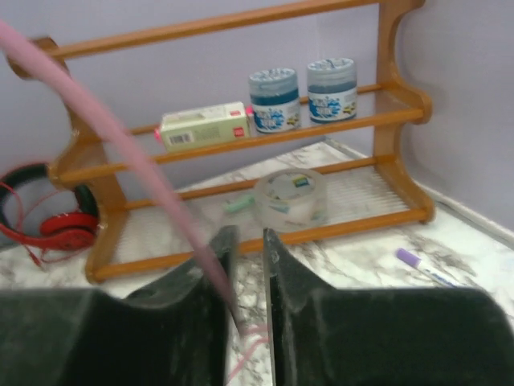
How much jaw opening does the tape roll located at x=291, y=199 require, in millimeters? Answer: Approximately 105 millimeters.
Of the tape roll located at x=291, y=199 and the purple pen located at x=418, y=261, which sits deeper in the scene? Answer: The tape roll sits farther back.
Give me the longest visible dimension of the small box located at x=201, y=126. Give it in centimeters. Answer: around 11.3 centimeters
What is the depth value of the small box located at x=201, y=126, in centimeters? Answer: The camera is 39.8 centimeters from the small box located at x=201, y=126.
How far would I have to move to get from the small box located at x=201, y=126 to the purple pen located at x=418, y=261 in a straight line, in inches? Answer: Just about 12.5 inches.
